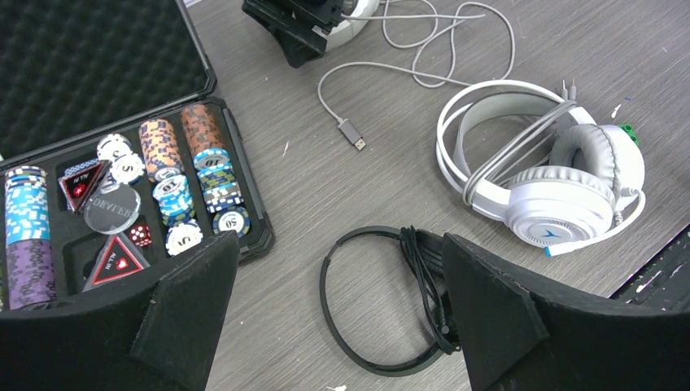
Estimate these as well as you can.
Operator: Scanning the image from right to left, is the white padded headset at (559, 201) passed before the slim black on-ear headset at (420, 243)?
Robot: Yes
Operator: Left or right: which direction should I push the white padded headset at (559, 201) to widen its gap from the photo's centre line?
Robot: Right
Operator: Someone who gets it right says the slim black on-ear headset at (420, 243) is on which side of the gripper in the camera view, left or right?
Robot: Right
